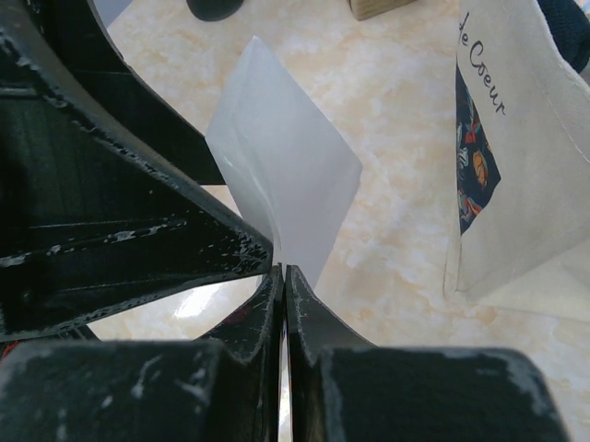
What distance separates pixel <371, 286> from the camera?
36.6cm
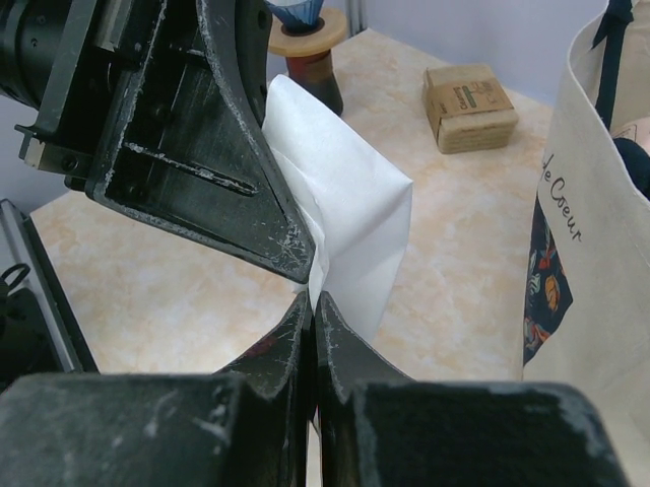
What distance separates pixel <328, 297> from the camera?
13.4cm
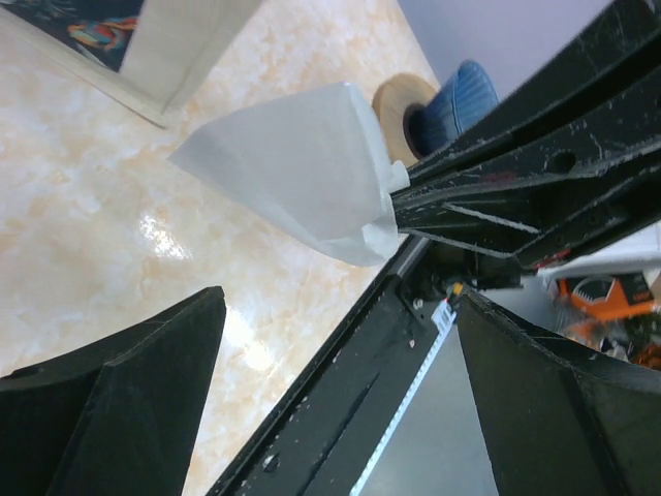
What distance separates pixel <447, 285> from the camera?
56.9cm
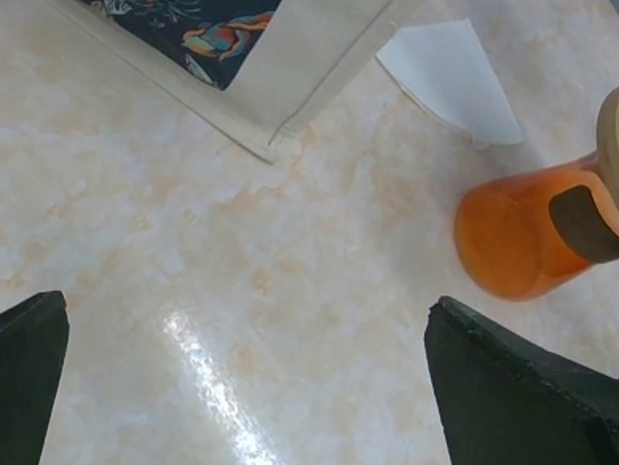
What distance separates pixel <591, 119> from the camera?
58.7cm
